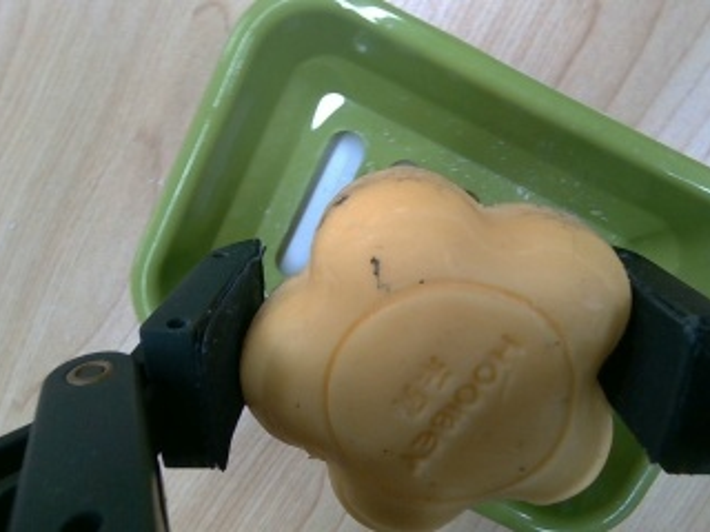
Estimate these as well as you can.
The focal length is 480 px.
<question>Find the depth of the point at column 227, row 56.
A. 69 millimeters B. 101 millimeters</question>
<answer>B</answer>
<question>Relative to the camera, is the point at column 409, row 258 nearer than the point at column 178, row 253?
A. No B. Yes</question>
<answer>B</answer>
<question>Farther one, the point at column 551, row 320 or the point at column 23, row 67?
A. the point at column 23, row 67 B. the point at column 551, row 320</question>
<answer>A</answer>
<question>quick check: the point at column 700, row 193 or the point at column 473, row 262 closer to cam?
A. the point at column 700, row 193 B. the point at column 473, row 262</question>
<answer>B</answer>
